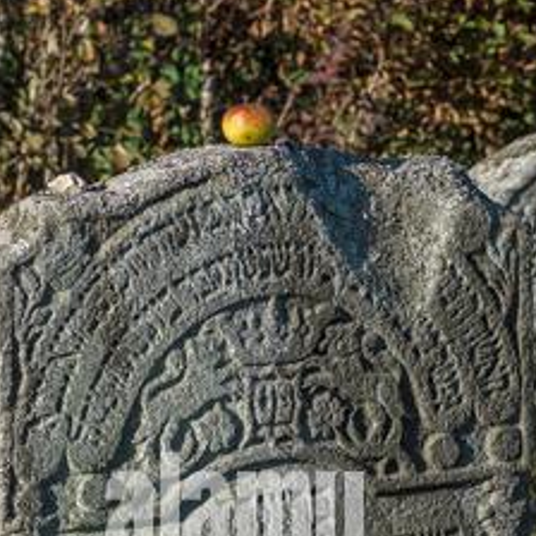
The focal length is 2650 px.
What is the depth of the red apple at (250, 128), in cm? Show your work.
Opposite edges: (220, 125), (274, 125)
Real size ≈ 12.9 cm
Size in the image = 274 - 220 = 54 px
Depth = focal length × real size / size in the image = 2650 × 12.9 / 54 = 633.1 cm
